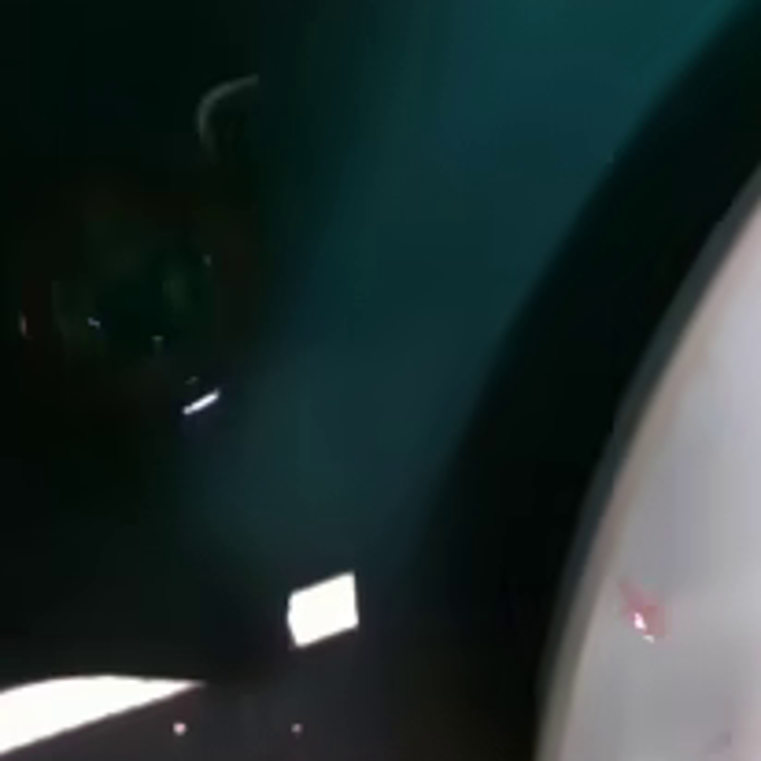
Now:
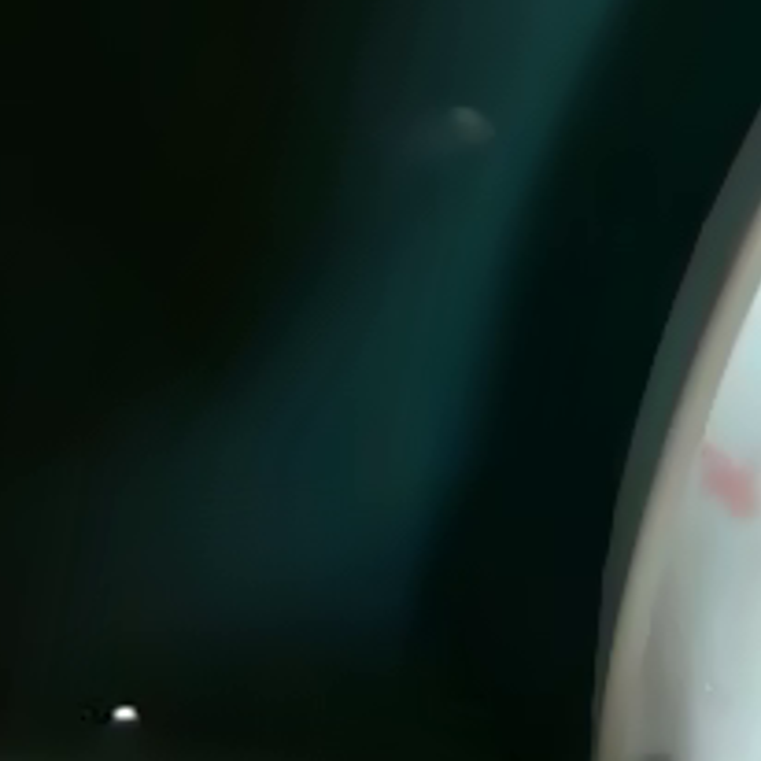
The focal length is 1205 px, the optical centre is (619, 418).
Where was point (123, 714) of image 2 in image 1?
moved
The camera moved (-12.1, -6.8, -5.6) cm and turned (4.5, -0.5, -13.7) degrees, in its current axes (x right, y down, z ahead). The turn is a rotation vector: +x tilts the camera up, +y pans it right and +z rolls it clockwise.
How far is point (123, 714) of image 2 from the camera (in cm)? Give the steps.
Same point in image 1: it moved, so can't triangulate
Depth ~ 8.7 cm
